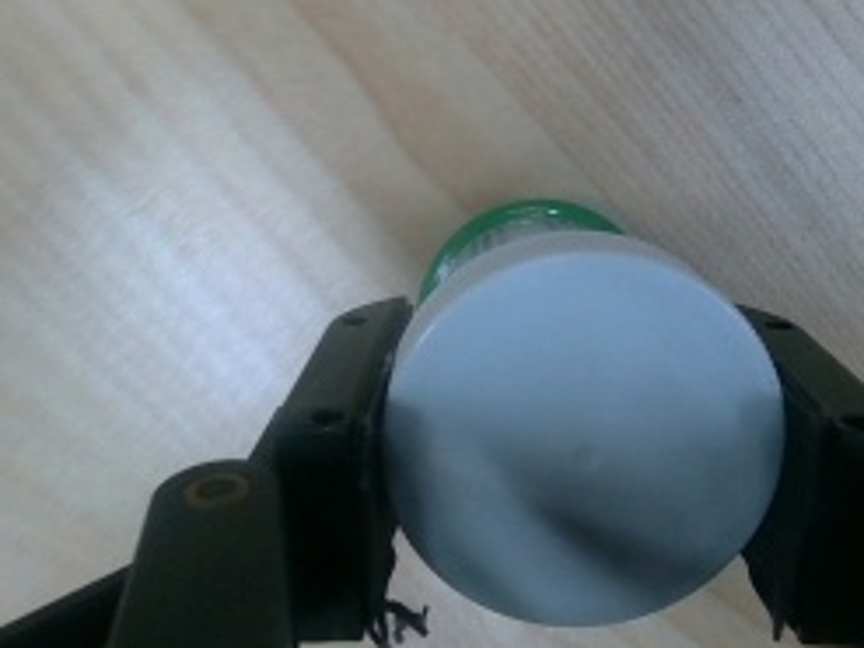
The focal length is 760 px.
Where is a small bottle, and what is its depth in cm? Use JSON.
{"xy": [585, 432], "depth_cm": 7.7}
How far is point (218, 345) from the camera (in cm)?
13.4
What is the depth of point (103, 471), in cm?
13.9
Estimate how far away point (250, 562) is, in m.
0.062
